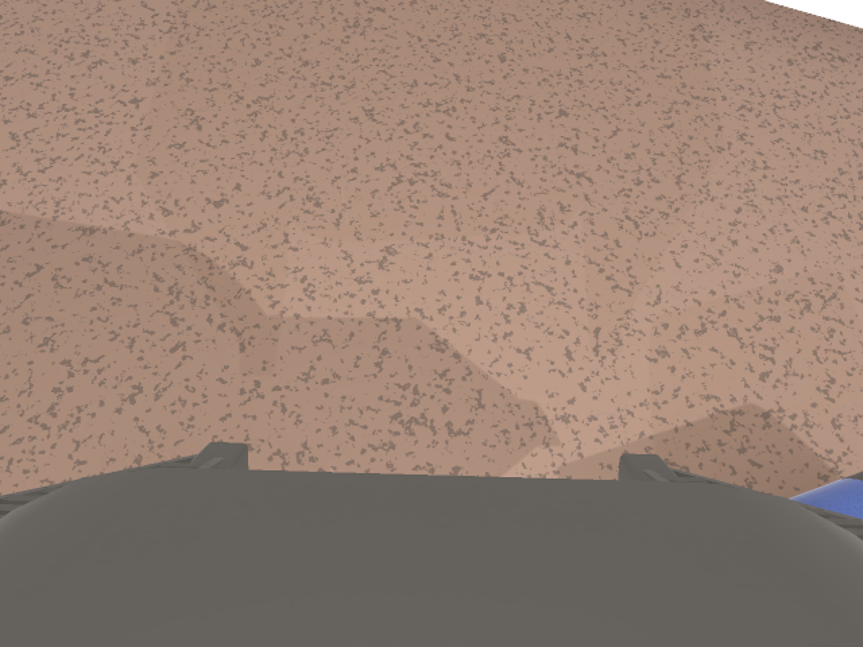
(1) What's the hand-relative offset to point [521, 405] in centimeters?
Solution: right by 2.0 centimeters, up by 0.5 centimeters and forward by 2.7 centimeters
(2) Before grasping point [305, 157], should you move the gripper right?
Solution: no
(3) Tell me the sideways distance I'd have to cover to line up with point [348, 47]. Answer in centimeters.
Solution: left by 2.9 centimeters
(4) Where is point [305, 157] vertically relative to where my hand is pointing, in the wrist camera image in centimeters?
Solution: up by 6.5 centimeters
(5) Find the gripper-frame vertical offset from the pointing axis to point [348, 47]. Answer in centimeters.
Solution: up by 10.2 centimeters
